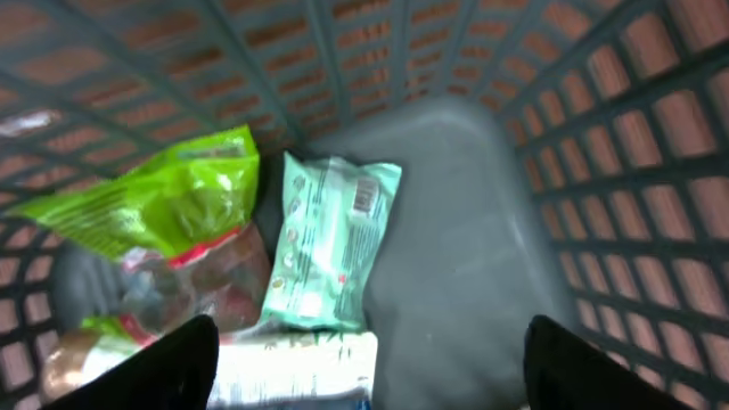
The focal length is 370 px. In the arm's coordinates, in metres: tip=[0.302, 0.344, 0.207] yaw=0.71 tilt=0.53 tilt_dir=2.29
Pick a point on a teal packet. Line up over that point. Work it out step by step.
Teal packet: at (337, 193)
Going straight down, the gripper lands at: (365, 272)
Error right in the picture ≈ -0.018 m
Error up in the picture ≈ 0.053 m
Picture right, in the arm's axes = (cos(yaw), sin(yaw)) = (cos(0.71), sin(0.71)) = (0.758, 0.652)
Picture up, in the arm's axes = (-sin(yaw), cos(yaw)) = (-0.652, 0.758)
Move = error right · picture right + error up · picture up = -0.018 · (0.758, 0.652) + 0.053 · (-0.652, 0.758) = (-0.048, 0.028) m
Goal = tip + move = (0.302, 0.344) + (-0.048, 0.028) = (0.254, 0.372) m
Distance to move = √((-0.048)² + 0.028²) = 0.056 m
Already lined up (within 0.02 m)? 0.056 ≥ 0.02, so no
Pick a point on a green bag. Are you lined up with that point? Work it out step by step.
Green bag: at (171, 205)
Going straight down, the gripper lands at: (365, 272)
Error right in the picture ≈ -0.122 m
Error up in the picture ≈ 0.043 m
Picture right, in the arm's axes = (cos(yaw), sin(yaw)) = (cos(0.71), sin(0.71)) = (0.758, 0.652)
Picture up, in the arm's axes = (-sin(yaw), cos(yaw)) = (-0.652, 0.758)
Move = error right · picture right + error up · picture up = -0.122 · (0.758, 0.652) + 0.043 · (-0.652, 0.758) = (-0.121, -0.047) m
Goal = tip + move = (0.302, 0.344) + (-0.121, -0.047) = (0.181, 0.297) m
Distance to move = √((-0.121)² + (-0.047)²) = 0.130 m
Lined up (within 0.02 m)? 0.130 ≥ 0.02, so no
